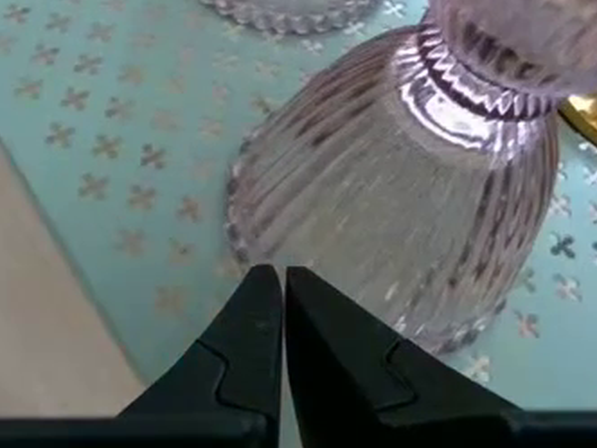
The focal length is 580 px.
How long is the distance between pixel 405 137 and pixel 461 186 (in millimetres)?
16

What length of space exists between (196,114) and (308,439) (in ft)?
0.275

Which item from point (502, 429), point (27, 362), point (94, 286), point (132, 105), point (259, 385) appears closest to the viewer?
point (502, 429)

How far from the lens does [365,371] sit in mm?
69

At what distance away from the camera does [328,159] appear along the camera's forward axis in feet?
0.420

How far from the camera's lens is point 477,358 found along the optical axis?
0.435ft

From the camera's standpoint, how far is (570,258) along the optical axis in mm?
149

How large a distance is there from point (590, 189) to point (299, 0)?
3.59 inches

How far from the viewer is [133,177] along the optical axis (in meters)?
0.132

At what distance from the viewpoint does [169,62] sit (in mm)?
148

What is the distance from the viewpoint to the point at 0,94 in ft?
0.439

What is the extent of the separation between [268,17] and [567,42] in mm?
82

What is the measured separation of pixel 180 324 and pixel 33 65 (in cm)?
7.6

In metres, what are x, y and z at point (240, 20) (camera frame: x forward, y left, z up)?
(0.158, 0.016, 0.056)

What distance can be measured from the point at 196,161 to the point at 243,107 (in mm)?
20

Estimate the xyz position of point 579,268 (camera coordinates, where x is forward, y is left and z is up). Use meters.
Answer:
(0.148, -0.067, -0.011)

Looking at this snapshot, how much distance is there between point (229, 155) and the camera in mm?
140

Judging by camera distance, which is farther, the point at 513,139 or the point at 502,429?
the point at 513,139

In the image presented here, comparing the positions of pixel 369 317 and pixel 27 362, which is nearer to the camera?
pixel 369 317

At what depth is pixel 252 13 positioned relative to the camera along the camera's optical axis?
0.157 metres

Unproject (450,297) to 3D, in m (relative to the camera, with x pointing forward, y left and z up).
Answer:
(0.130, -0.032, -0.016)

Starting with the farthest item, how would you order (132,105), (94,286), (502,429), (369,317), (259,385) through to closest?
(132,105), (94,286), (369,317), (259,385), (502,429)

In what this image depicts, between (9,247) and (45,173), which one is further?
(9,247)
